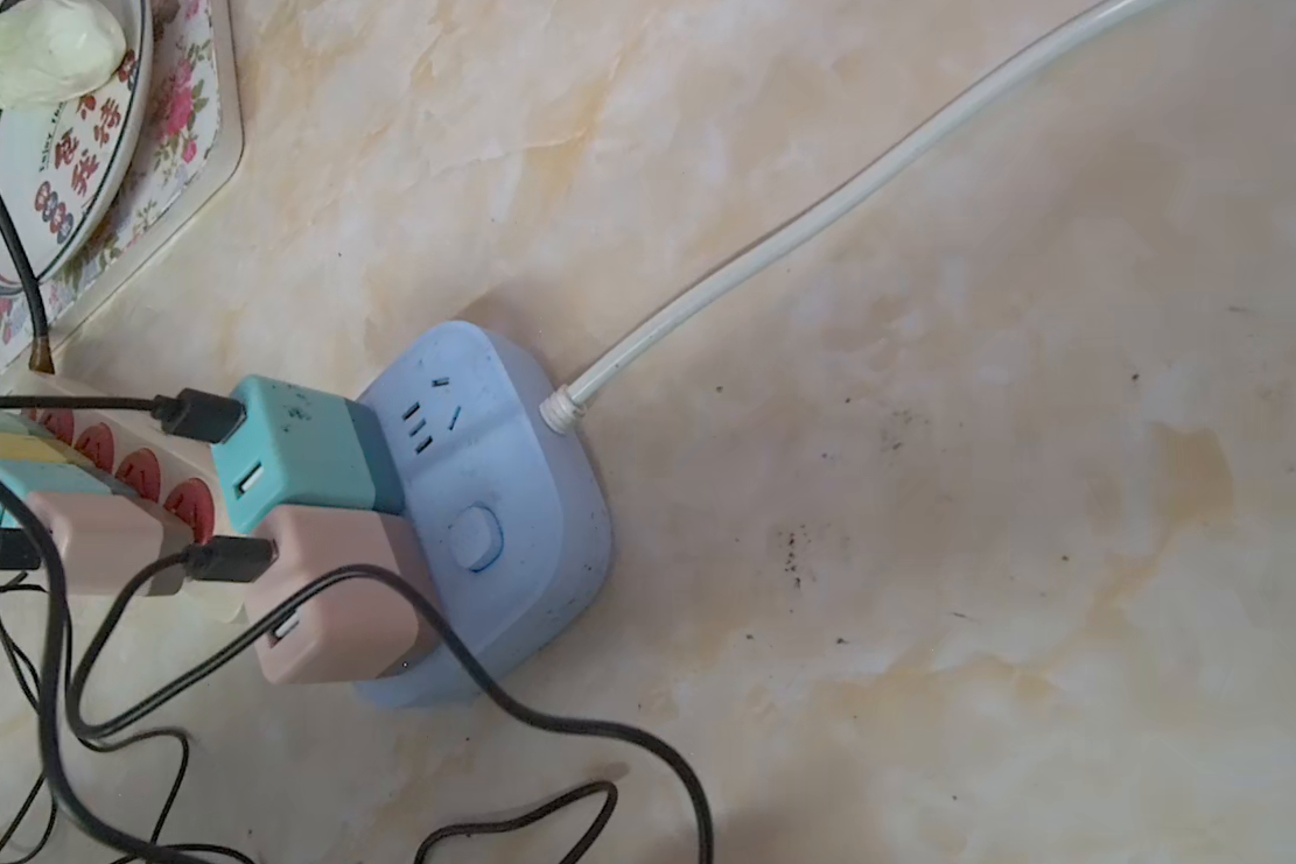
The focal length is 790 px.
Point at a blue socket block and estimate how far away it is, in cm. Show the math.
Pixel: (306, 450)
Edge pixels: (212, 460), (382, 437)
Apparent span = sqrt((382 - 212)^2 + (460 - 437)^2) = 172 px
Real span: about 4.9 cm
Depth = focal length * real span / apparent span = 790 * 4.9 / 172 = 22.5 cm
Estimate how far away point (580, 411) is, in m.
0.24
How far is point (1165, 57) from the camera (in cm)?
18.2
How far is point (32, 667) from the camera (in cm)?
42.5
